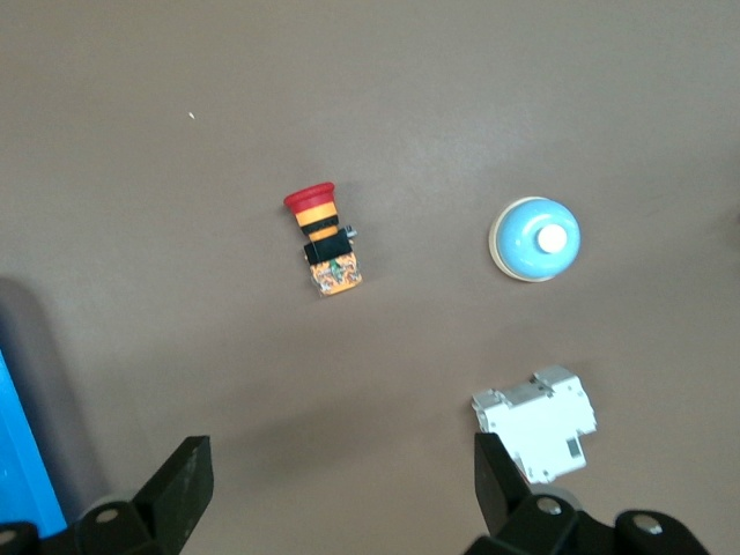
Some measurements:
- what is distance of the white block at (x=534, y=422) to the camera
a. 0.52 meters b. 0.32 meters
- b. 0.32 meters
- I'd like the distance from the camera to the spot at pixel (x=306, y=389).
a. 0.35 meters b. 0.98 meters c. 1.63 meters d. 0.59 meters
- a. 0.35 meters
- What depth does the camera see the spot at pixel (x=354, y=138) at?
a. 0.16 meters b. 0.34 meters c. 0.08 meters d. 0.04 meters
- b. 0.34 meters
